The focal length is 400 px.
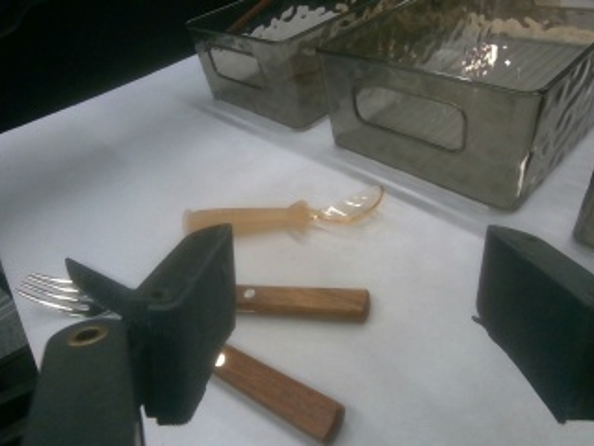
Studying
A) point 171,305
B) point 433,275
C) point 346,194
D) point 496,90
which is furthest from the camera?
point 346,194

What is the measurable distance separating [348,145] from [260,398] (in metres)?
0.199

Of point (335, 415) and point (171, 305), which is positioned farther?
point (335, 415)

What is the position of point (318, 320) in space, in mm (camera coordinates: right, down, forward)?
(11, 49, 204)

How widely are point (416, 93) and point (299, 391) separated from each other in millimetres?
170

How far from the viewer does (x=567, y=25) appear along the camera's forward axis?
36.8cm

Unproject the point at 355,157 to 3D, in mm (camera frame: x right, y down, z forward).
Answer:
(45, -50, 304)

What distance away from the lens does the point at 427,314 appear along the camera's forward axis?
0.635 ft

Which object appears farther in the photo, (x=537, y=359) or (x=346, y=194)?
(x=346, y=194)

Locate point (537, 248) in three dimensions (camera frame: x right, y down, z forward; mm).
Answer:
(52, 5, 83)

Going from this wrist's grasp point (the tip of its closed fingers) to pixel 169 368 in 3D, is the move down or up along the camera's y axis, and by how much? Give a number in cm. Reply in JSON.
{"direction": "down", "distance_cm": 1.7}

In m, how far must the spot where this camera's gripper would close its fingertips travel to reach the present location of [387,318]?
0.099

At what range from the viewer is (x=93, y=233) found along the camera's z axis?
297 mm

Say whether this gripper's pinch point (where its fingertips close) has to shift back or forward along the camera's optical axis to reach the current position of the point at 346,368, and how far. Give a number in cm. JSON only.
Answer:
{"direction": "forward", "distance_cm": 7.1}

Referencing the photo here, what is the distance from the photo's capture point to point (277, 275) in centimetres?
23.3

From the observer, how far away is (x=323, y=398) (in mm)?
162

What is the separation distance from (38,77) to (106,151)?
0.551 metres

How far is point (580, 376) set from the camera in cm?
6.7

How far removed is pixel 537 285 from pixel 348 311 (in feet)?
0.409

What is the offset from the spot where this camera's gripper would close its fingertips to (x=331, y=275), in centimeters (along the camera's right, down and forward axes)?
(0.4, 2.3, 11.3)

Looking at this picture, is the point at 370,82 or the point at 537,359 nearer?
the point at 537,359

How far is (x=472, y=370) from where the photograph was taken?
16.9 cm

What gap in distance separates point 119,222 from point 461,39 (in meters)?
0.352

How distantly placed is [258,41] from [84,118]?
25.0cm

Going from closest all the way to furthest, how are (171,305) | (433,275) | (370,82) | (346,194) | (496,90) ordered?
(171,305), (496,90), (433,275), (370,82), (346,194)

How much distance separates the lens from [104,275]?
0.856ft

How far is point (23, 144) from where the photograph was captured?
0.433 meters
